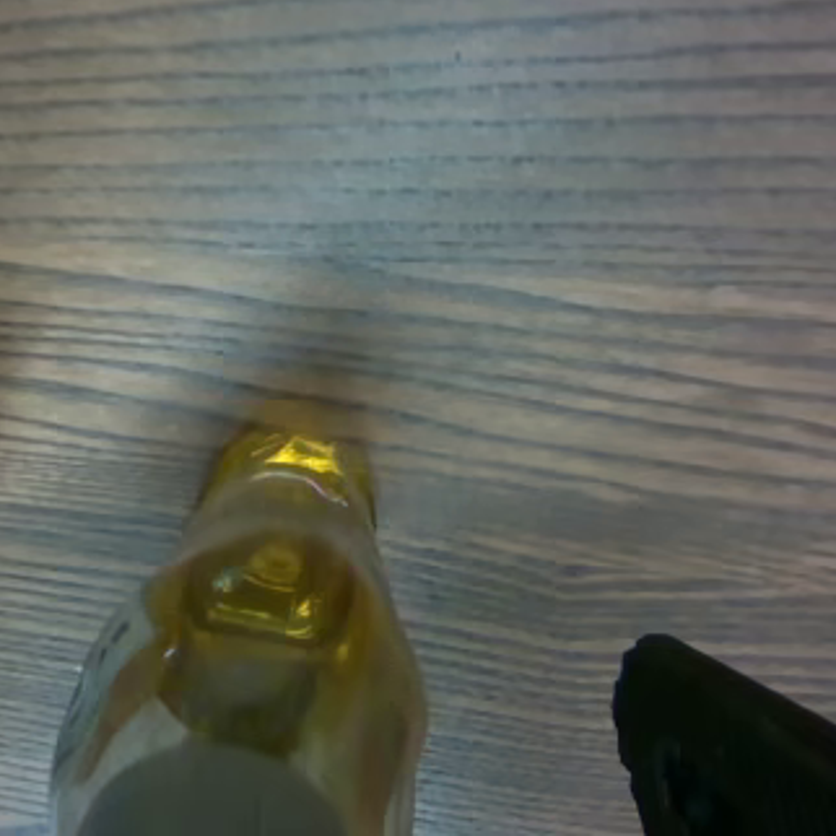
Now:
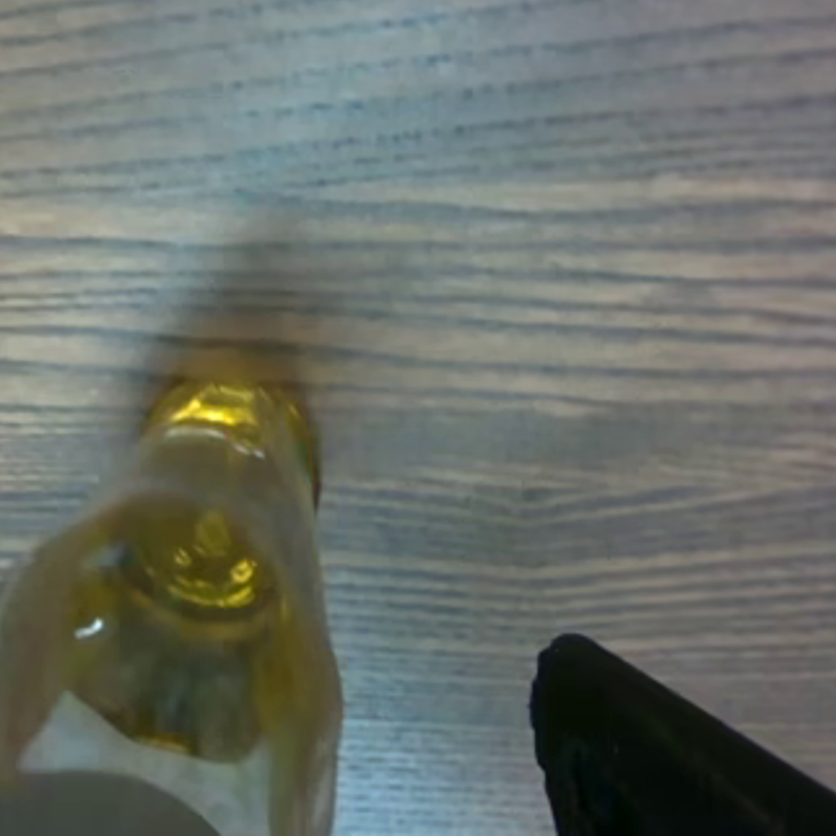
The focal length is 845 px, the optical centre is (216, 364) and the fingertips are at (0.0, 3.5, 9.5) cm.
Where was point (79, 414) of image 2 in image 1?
[154, 446]
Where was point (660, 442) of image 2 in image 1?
[698, 535]
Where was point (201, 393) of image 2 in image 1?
[286, 440]
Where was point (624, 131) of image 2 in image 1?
[689, 243]
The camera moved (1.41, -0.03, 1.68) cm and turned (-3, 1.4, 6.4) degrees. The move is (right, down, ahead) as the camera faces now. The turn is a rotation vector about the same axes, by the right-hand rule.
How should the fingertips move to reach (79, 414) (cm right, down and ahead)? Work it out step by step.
Same point in image 1: (154, 446)
Lens distortion: small
With the camera's turn undone = (154, 446) rotated by (3, -1.4, -6.4) degrees = (141, 409)
Parallax in x = 141 - 79 = 62 px
Pixels from centre = 141 - 216 = -75 px
Depth = (focal length · move right - pixels from centre · move ahead) / parallax = (845 · 1.41 - (-75) · 1.68) / 62 = (1191.45 - (-126)) / 62 = 1317.45 / 62 = 21.2 cm
Right of the camera = (x - centre x) · depth / focal length = (79 - 216) · 21.2 / 845 = -3.4 cm
Down from the camera = (y - centre y) · depth / focal length = (414 - 364) · 21.2 / 845 = 1.3 cm
Offset = (right, down, depth) - fingertips = (-3.4, 1.3, 21.2) - (0.0, 3.5, 9.5) = (-3.4, -2.2, 11.7) cm
Is that point where the fingertips would close? no
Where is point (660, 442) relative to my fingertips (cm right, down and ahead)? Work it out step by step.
Same point in image 1: (698, 535)
Lens distortion: small
With the camera's turn undone = (698, 535) rotated by (3, -1.4, -6.4) degrees = (681, 435)
Parallax in x = 681 - 660 = 21 px
Pixels from centre = 681 - 216 = 465 px
Depth = (focal length · move right - pixels from centre · move ahead) / parallax = (845 · 1.41 - 465 · 1.68) / 21 = (1191.45 - 781.2) / 21 = 410.25 / 21 = 19.5 cm
Right of the camera = (x - centre x) · depth / focal length = (660 - 216) · 19.5 / 845 = 10.2 cm
Down from the camera = (y - centre y) · depth / focal length = (442 - 364) · 19.5 / 845 = 1.8 cm
Offset = (right, down, depth) - fingertips = (10.2, 1.8, 19.5) - (0.0, 3.5, 9.5) = (10.2, -1.7, 10.0) cm
Is that point where the fingertips would close? no
